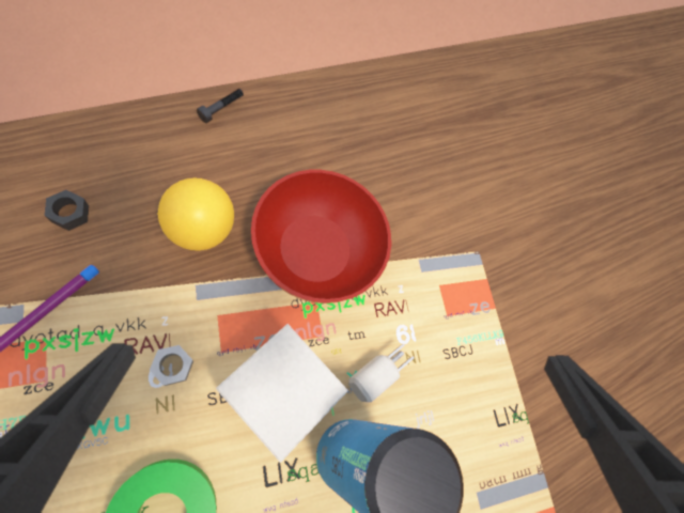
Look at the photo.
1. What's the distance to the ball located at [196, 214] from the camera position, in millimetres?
around 304 millimetres
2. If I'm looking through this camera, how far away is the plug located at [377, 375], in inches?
around 13 inches
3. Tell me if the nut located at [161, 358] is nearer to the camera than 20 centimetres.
no
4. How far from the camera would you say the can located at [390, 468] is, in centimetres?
around 20 centimetres
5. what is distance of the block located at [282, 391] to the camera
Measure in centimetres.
around 27 centimetres
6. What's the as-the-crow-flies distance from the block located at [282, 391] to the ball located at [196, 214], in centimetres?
around 14 centimetres
